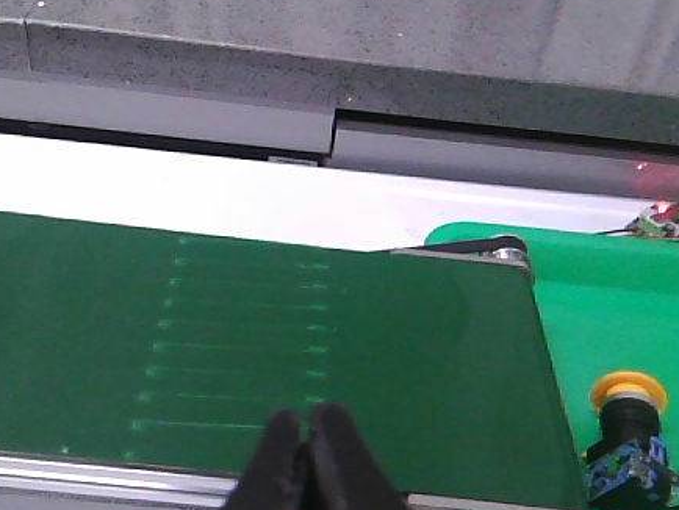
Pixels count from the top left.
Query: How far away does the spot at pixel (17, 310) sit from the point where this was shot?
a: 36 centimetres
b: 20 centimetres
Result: a: 36 centimetres
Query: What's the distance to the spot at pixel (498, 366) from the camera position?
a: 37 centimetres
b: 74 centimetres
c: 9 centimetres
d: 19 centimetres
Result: a: 37 centimetres
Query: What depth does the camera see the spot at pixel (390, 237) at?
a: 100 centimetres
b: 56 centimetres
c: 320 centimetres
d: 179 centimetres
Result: b: 56 centimetres
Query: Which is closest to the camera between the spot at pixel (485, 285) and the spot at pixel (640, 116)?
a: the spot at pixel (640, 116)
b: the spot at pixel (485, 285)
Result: b: the spot at pixel (485, 285)
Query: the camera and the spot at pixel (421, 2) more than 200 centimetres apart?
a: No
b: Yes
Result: a: No
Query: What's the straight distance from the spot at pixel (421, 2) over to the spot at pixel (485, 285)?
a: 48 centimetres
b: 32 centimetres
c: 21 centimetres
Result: b: 32 centimetres
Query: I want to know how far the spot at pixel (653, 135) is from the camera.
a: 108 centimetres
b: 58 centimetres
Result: b: 58 centimetres
